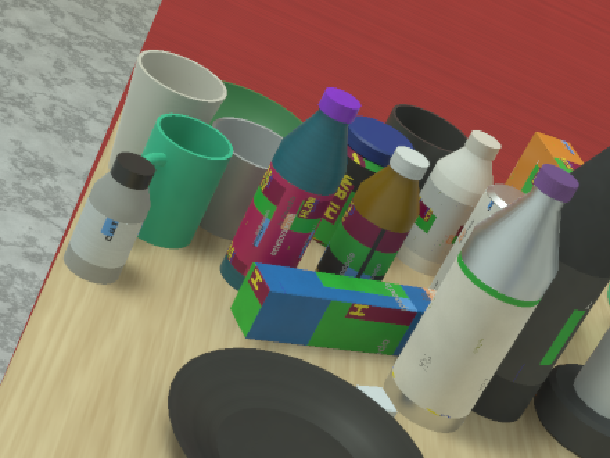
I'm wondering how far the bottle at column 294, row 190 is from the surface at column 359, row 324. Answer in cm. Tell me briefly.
Around 11.9 cm, point to point.

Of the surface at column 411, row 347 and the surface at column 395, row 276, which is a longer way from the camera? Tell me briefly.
The surface at column 395, row 276 is the more distant one.

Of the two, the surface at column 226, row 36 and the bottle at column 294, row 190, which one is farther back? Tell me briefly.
Looks like the surface at column 226, row 36.

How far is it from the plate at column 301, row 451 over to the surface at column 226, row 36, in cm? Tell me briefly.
I'd say 84.7 cm.

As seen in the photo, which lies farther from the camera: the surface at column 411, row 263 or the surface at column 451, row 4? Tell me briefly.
The surface at column 451, row 4 is farther.

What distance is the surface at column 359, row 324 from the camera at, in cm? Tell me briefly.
Roughly 106.1 cm from the viewpoint.

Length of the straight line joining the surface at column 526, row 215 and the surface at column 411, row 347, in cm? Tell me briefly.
I get 14.2 cm.

